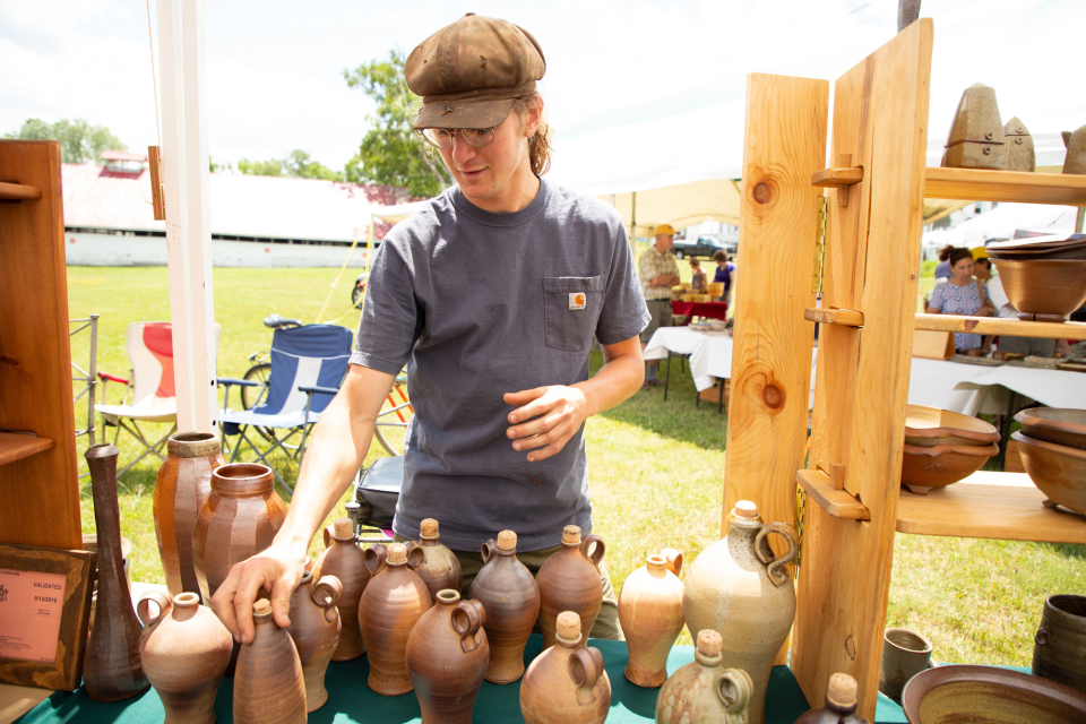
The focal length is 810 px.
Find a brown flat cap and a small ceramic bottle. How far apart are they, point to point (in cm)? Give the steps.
Brown flat cap: pixel (473, 72), depth ≈ 120.1 cm
Small ceramic bottle: pixel (506, 606), depth ≈ 119.5 cm
Gap across the image ≈ 79.2 cm
Depth gap = 120.1 - 119.5 = 0.6 cm
Distance = √(gap across the image² + depth gap²) = √(79.2² + 0.6²) = 79.2 cm
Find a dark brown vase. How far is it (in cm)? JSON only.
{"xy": [114, 595], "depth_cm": 126.1}
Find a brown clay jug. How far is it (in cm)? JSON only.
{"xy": [183, 503], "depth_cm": 135.7}
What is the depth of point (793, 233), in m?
1.325
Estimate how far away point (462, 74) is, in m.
1.202
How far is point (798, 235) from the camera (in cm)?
132.6
